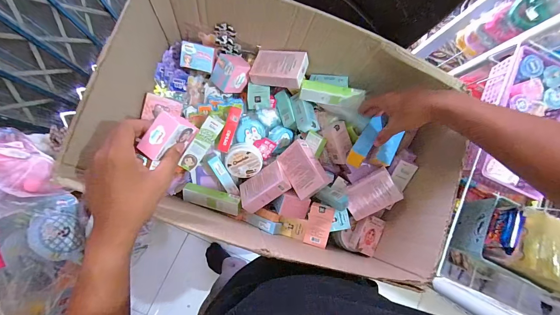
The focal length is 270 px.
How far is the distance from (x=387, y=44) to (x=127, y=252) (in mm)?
491

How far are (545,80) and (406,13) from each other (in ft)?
0.920

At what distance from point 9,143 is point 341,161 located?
21.44 inches

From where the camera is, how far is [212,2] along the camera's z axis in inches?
18.40

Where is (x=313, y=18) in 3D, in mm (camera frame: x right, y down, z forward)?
(58, -241, 466)

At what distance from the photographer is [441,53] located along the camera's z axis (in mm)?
700

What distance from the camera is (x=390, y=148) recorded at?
0.529m

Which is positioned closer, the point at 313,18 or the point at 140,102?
the point at 313,18

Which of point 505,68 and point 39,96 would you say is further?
point 39,96

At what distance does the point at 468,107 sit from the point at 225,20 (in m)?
0.429

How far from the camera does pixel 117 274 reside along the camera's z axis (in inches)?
11.94

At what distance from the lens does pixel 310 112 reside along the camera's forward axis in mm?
583

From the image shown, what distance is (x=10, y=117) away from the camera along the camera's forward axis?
2.962 feet

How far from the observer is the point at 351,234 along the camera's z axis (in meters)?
0.585

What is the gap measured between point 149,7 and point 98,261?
38.7cm

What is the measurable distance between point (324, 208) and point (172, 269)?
1.015 meters

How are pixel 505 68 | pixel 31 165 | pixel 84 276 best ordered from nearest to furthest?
pixel 84 276, pixel 31 165, pixel 505 68

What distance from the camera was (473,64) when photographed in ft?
1.853

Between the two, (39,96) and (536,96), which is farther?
(39,96)

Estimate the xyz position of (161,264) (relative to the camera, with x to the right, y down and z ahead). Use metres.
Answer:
(-0.541, 0.487, 1.232)

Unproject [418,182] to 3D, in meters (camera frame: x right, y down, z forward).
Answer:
(0.274, 0.050, 0.534)

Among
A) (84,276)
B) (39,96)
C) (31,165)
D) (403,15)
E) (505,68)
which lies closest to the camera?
(84,276)

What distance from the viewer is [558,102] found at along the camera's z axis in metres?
0.463
